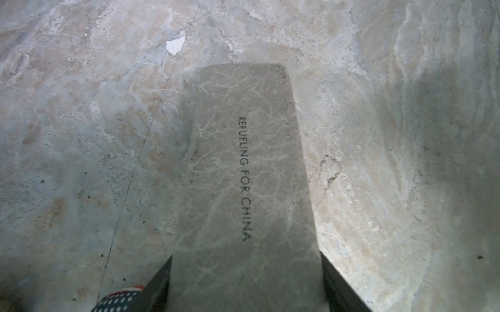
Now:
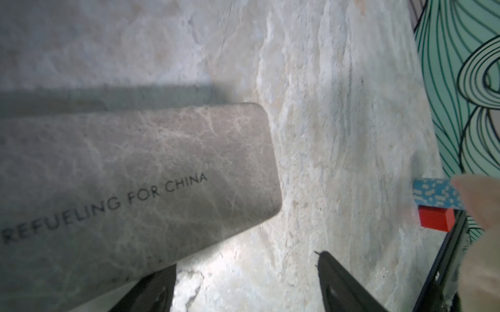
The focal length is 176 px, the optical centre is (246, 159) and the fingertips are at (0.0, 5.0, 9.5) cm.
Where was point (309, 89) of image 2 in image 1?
[446, 57]
